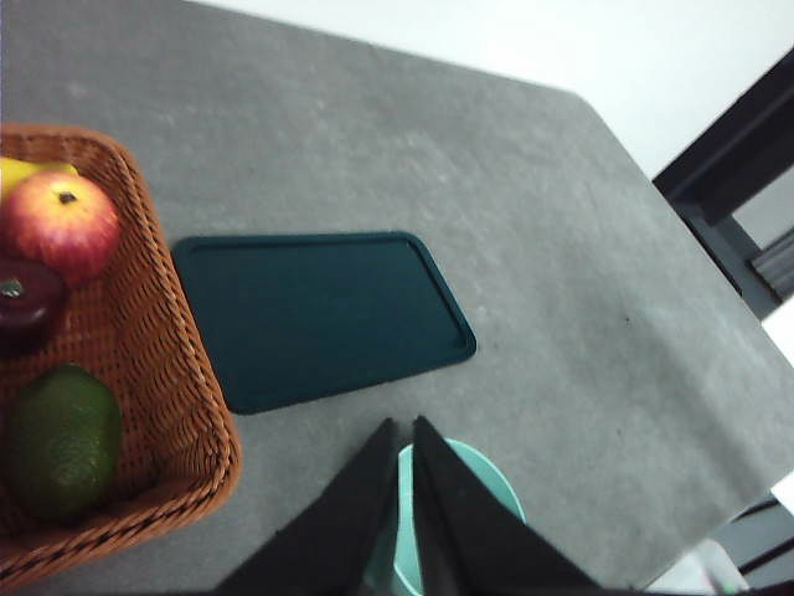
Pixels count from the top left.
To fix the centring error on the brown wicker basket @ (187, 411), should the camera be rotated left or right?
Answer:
left
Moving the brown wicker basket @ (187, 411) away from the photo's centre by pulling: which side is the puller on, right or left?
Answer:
left
